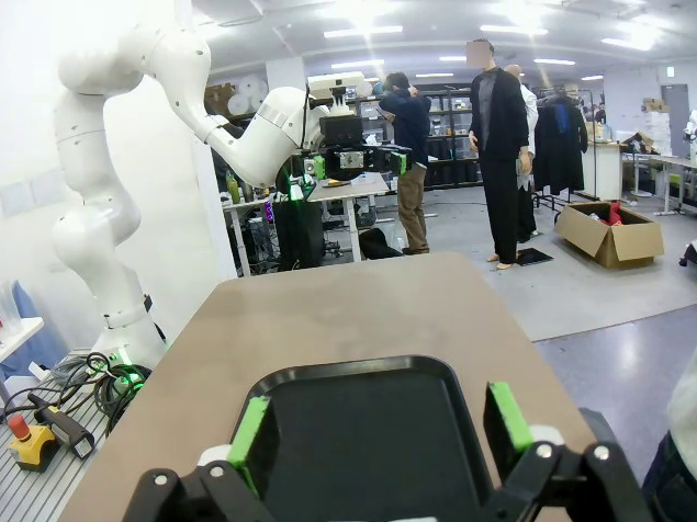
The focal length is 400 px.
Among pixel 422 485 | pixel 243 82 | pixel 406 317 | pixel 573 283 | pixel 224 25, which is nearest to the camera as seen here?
pixel 422 485

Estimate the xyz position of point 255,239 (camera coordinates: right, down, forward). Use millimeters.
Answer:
(-824, -192, 3467)

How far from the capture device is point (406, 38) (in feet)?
16.537

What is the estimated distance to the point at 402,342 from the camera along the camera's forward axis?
0.558 meters

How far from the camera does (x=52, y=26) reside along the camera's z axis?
1.397 m

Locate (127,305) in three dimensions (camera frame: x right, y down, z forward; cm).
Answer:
(-46.4, 9.1, 75.1)

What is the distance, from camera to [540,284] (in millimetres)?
2743

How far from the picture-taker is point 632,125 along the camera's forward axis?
15.947 feet

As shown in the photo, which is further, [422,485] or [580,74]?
[580,74]

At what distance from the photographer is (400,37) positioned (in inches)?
196.35

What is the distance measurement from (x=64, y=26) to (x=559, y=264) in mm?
3797

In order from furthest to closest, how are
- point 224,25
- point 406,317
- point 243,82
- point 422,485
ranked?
point 243,82 → point 224,25 → point 406,317 → point 422,485

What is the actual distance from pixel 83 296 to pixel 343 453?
2301 millimetres

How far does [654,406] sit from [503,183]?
6.784 feet

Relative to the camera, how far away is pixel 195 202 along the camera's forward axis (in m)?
1.783

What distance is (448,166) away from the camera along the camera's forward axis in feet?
19.274

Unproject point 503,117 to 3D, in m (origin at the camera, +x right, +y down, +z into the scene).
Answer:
(1.175, -1.090, 2.755)

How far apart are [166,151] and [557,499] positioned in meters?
1.915

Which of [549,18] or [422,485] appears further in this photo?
[549,18]

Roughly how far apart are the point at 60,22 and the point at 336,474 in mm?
2316

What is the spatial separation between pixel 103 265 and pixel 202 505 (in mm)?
751

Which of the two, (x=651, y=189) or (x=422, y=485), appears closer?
(x=422, y=485)

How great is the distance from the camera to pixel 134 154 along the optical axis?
1640 millimetres
